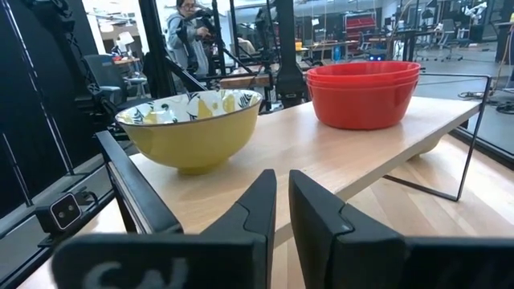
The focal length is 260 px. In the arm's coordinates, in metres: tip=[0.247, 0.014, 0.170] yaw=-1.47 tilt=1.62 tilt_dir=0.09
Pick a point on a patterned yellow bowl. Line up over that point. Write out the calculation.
Patterned yellow bowl: pixel (189, 128)
Where the gripper would land: (287, 258)
Gap right in the image ≈ -0.053 m
Gap up in the image ≈ 0.064 m
Image right, in the arm's axes = (cos(yaw), sin(yaw)) = (cos(-1.47), sin(-1.47)) = (0.101, -0.995)
Image up, in the arm's axes = (-sin(yaw), cos(yaw)) = (0.995, 0.101)
Move = gap right · image right + gap up · image up = -0.053 · (0.101, -0.995) + 0.064 · (0.995, 0.101) = (0.058, 0.059) m
Target = tip + move = (0.247, 0.014) + (0.058, 0.059) = (0.305, 0.073) m
Distance to move = √(0.058² + 0.059²) = 0.083 m
Lined up before moving (within 0.02 m)? 0.083 ≥ 0.02, so no
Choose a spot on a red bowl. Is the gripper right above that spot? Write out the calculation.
Red bowl: pixel (370, 108)
Where the gripper would land: (287, 258)
Gap right in the image ≈ 0.101 m
Gap up in the image ≈ 0.159 m
Image right, in the arm's axes = (cos(yaw), sin(yaw)) = (cos(-1.47), sin(-1.47)) = (0.101, -0.995)
Image up, in the arm's axes = (-sin(yaw), cos(yaw)) = (0.995, 0.101)
Move = gap right · image right + gap up · image up = 0.101 · (0.101, -0.995) + 0.159 · (0.995, 0.101) = (0.168, -0.084) m
Target = tip + move = (0.247, 0.014) + (0.168, -0.084) = (0.415, -0.070) m
Distance to move = √(0.168² + (-0.084)²) = 0.188 m
Lined up (within 0.02 m)? 0.188 ≥ 0.02, so no
